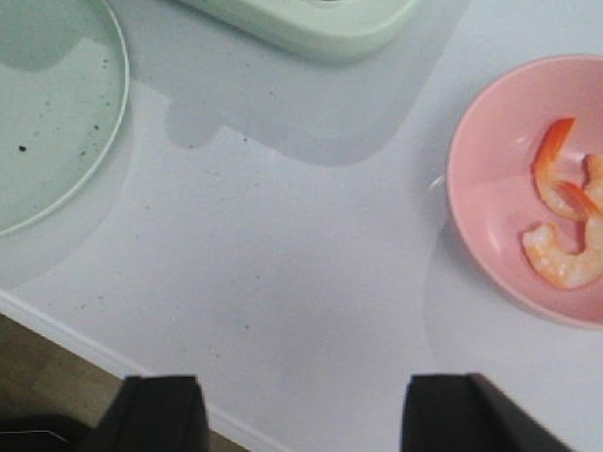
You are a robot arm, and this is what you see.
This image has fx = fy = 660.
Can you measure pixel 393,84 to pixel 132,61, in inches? about 6.0 inches
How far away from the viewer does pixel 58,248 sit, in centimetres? about 35.2 centimetres
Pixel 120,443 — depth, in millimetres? about 91 millimetres
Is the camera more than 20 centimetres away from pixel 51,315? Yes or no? yes
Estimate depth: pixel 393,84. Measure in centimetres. about 39.1 centimetres
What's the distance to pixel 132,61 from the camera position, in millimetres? about 390 millimetres
